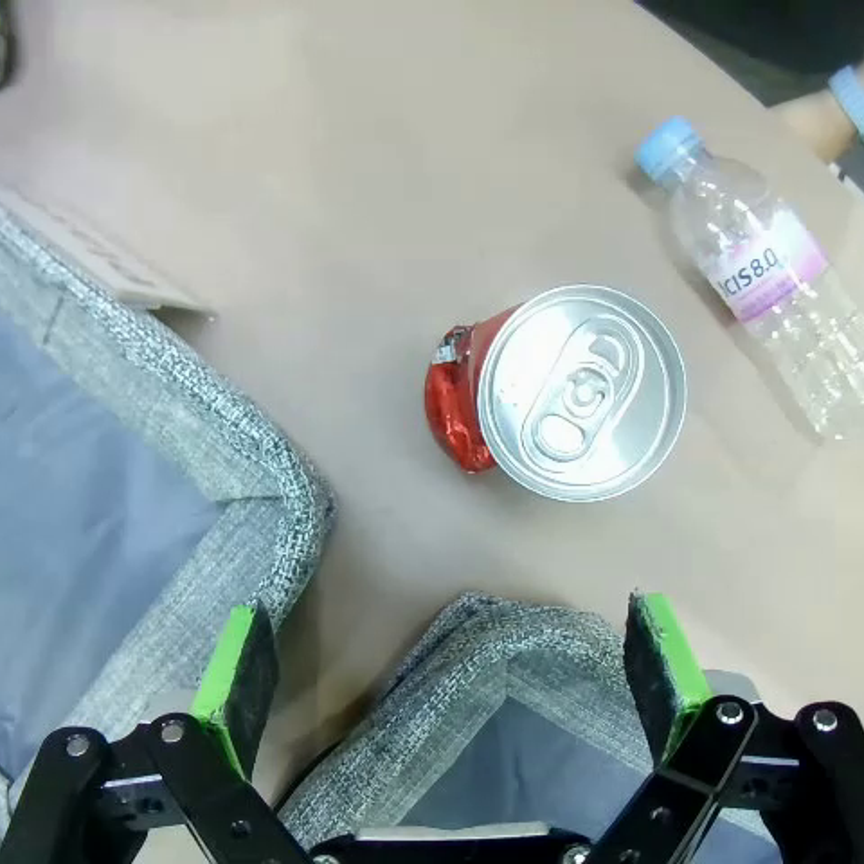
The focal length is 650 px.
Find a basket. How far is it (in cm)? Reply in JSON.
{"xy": [432, 693], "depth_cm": 17.2}
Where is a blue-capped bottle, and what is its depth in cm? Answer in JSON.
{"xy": [765, 297], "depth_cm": 25.4}
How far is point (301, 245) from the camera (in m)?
0.266
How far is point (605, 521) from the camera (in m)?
0.271
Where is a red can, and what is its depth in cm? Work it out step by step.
Location: (558, 393)
Edges: (521, 305), (598, 499)
Span in pixels = sqrt((598 - 521)^2 + (499 - 305)^2) = 209 px
Actual span ≈ 4.9 cm
Depth = focal length * actual span / span in pixels = 650 * 4.9 / 209 = 15.2 cm
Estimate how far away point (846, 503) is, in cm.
29.4
